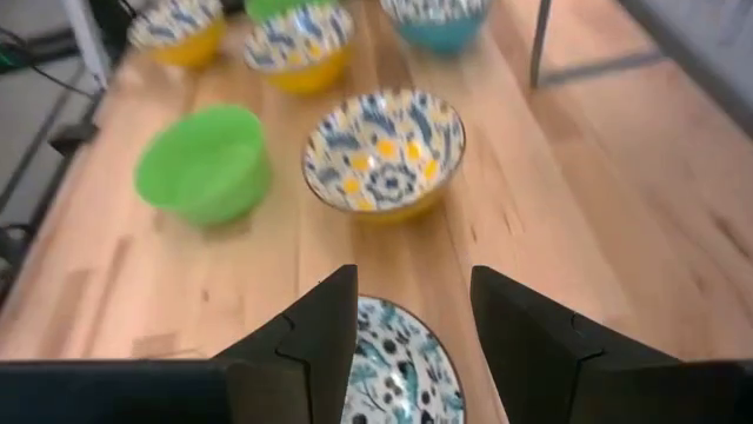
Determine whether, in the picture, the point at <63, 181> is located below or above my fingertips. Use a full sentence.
In the picture, the point at <63, 181> is above the fingertips.
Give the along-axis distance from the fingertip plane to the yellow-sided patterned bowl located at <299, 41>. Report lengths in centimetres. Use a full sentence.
Only counting the approach direction, the yellow-sided patterned bowl located at <299, 41> is forward of the fingertip plane by 38.5 cm.
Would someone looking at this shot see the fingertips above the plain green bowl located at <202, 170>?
No.
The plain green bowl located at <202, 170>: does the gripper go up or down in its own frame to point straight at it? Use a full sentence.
In the tool frame, the vertical direction toward the plain green bowl located at <202, 170> is down.
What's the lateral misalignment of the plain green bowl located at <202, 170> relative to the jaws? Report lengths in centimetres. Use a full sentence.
The lateral offset of the plain green bowl located at <202, 170> from the gripper fingertips is 18.6 cm to the left.
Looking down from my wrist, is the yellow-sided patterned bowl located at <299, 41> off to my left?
Yes.
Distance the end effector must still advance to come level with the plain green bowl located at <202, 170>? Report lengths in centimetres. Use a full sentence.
Moving straight along its axis, the tool tip reaches the level of the plain green bowl located at <202, 170> after 27.6 cm.
